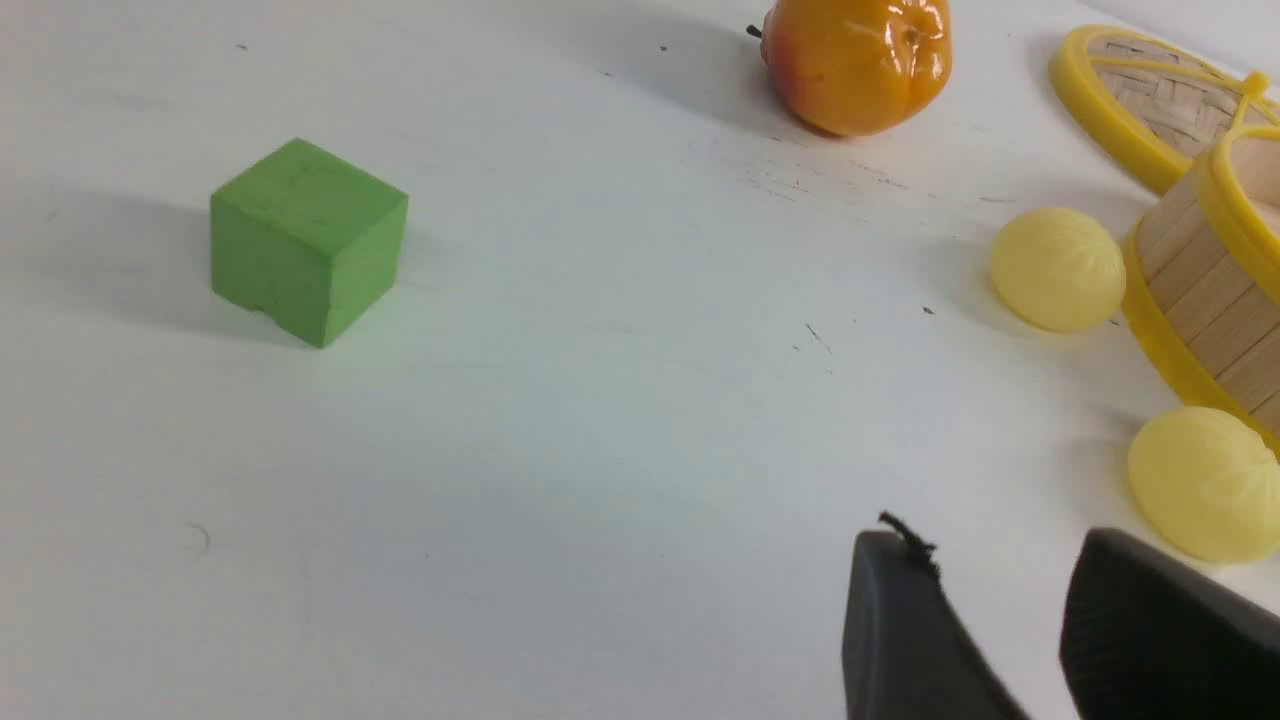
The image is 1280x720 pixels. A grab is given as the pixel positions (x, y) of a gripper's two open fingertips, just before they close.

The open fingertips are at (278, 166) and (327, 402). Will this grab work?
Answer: Yes

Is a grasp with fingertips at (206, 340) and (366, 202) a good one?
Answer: Yes

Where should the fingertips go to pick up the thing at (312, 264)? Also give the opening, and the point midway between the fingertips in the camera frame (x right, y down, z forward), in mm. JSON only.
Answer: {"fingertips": [[261, 363], [423, 233]], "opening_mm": 69, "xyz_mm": [-78, -21, 241]}

